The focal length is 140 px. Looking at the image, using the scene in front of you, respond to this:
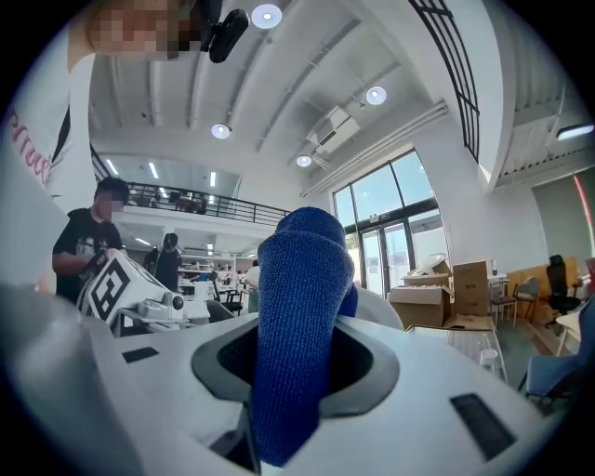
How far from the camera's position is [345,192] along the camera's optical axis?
5530mm

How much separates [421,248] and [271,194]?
229.47 inches

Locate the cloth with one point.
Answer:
(298,317)

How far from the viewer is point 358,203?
195.99 inches

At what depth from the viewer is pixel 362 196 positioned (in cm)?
485.8

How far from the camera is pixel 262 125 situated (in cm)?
436.2

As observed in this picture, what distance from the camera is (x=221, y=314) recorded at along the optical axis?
4.139 ft

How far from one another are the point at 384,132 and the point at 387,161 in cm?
97.8

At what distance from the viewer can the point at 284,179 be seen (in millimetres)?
6280

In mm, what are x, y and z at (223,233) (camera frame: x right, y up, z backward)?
(-2443, 294, -4384)

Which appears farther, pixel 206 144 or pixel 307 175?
pixel 307 175

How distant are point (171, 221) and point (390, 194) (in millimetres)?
6951

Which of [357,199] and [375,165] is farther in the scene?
[357,199]

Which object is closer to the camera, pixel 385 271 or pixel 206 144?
pixel 385 271

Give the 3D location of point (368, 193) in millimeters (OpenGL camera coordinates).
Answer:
(2606, 1771, -4624)

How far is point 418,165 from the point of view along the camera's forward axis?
309.8 centimetres

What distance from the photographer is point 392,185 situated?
3.865m

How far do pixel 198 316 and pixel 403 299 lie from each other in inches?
103.10
